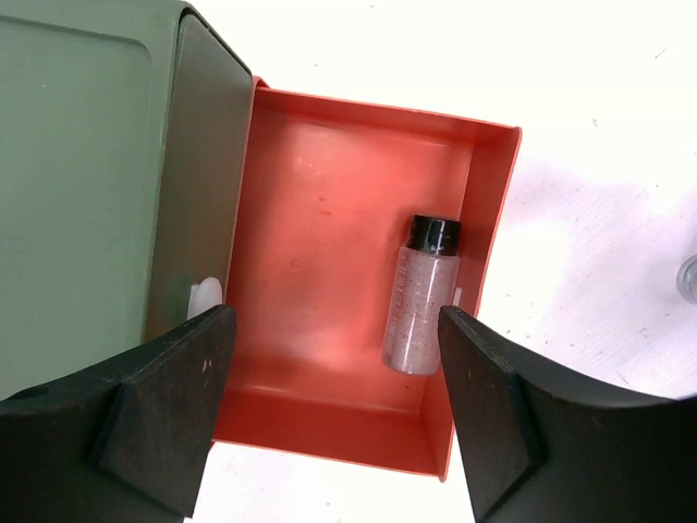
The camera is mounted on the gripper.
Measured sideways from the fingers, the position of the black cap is 5 cm right.
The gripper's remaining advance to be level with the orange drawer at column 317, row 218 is 10 cm.
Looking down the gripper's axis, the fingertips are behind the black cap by 8 cm.
